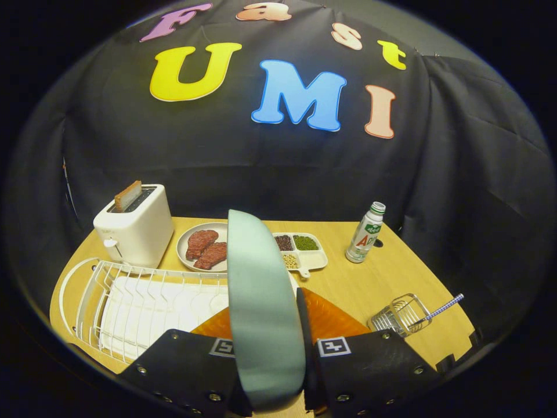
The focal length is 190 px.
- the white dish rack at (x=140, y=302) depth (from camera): 250 millimeters
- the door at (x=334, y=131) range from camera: can't see any door
